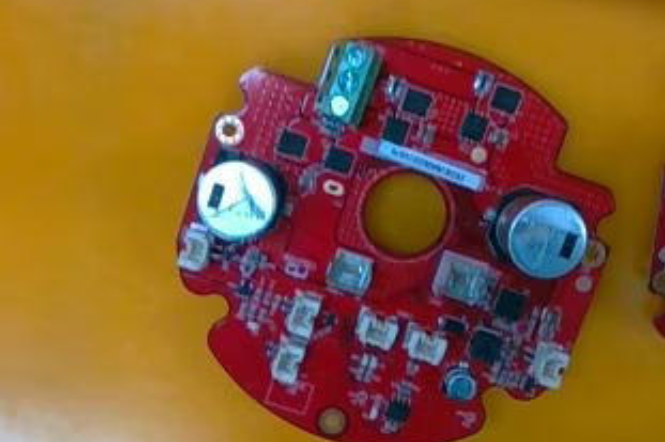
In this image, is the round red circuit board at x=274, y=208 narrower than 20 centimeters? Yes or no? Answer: yes
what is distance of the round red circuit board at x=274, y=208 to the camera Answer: 16.7 centimeters
